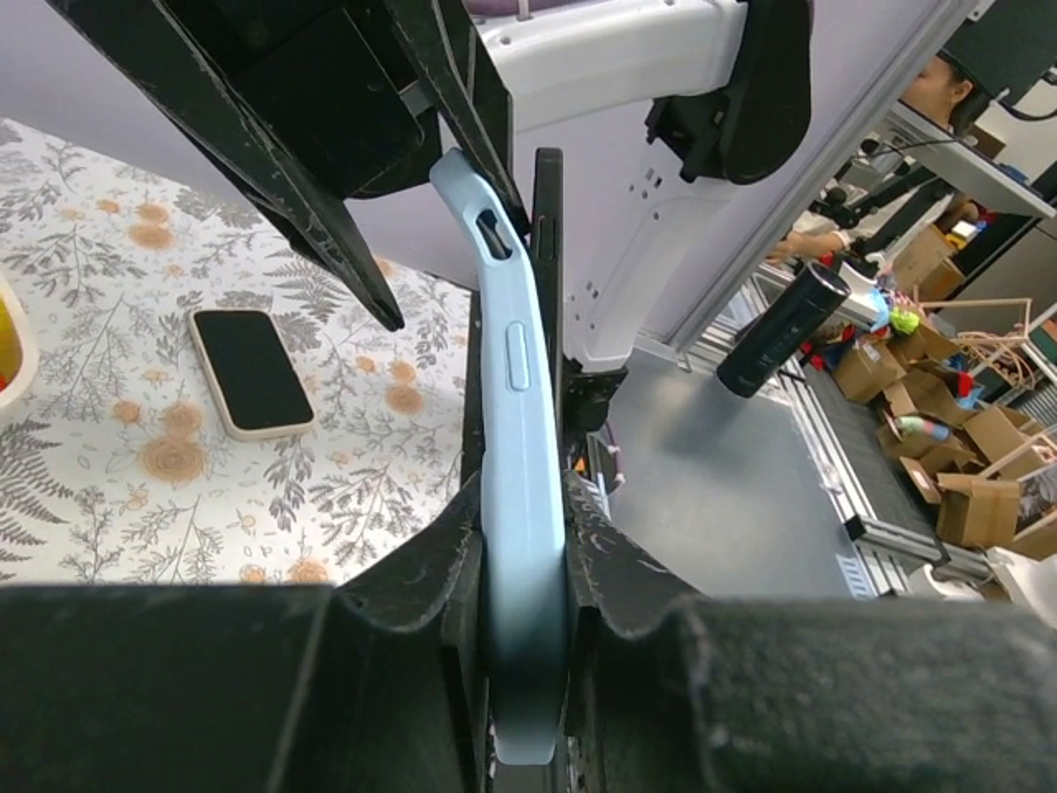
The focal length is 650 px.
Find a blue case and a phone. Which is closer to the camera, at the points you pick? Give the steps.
Blue case: pixel (526, 618), depth ~ 9.3 cm
Phone: pixel (255, 384), depth ~ 56.2 cm
Comparison: 9.3 < 56.2
Answer: blue case
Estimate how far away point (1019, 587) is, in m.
0.87
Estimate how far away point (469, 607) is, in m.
0.09
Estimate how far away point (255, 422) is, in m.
0.54
